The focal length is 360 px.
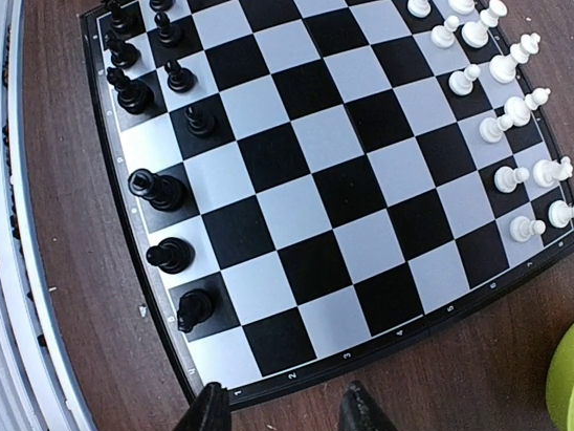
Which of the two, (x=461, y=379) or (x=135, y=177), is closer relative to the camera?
(x=135, y=177)

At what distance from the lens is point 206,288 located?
18.4 centimetres

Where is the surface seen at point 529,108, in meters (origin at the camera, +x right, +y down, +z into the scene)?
(0.149, -0.064, 0.176)

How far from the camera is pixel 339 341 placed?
0.182 m

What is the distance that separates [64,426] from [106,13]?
0.965 ft

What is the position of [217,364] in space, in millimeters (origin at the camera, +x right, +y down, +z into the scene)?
(-38, 81, 180)

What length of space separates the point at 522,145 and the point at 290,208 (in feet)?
0.513

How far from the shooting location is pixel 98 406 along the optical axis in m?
0.192

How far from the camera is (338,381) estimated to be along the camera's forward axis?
0.196 m

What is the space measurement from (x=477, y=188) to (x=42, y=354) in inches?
11.99

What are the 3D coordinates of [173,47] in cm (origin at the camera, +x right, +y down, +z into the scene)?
(-7.0, -10.3, 19.5)

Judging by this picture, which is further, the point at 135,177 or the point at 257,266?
the point at 257,266

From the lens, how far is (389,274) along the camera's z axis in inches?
7.31

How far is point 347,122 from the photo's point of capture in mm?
192

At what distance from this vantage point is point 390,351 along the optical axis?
0.183 m

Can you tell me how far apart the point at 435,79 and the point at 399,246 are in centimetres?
10.5

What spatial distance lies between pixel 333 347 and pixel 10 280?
0.222 metres

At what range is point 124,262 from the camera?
200 millimetres

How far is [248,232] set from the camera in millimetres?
186

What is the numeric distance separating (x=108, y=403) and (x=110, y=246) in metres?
0.105
